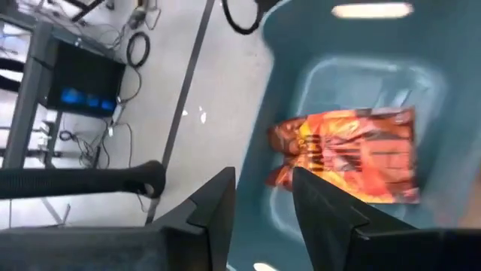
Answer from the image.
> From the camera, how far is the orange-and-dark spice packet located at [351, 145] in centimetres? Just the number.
19.3
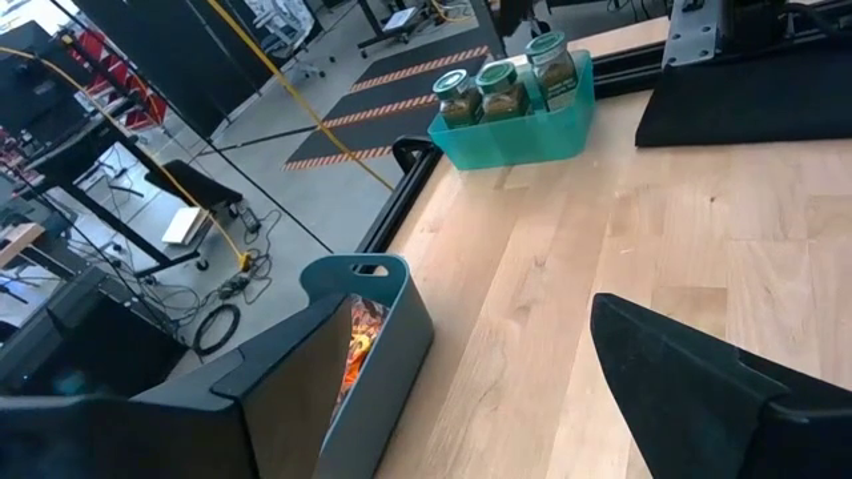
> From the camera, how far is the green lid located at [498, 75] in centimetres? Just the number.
47.7
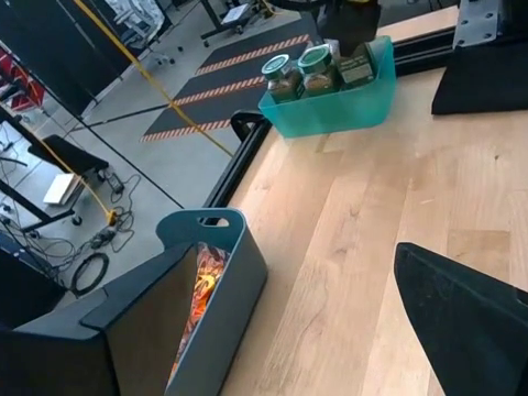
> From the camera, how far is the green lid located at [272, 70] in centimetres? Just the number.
50.6
